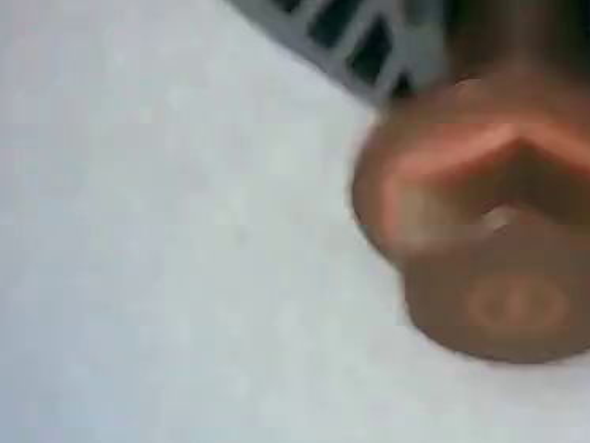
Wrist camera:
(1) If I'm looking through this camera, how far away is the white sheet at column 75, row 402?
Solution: 4.7 in
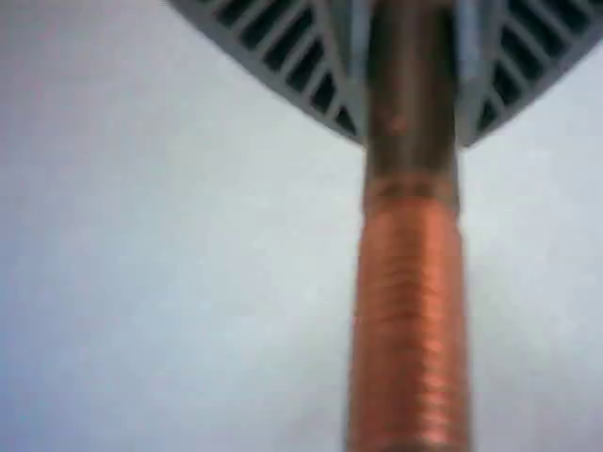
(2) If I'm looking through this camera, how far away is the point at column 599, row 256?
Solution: 5.6 in
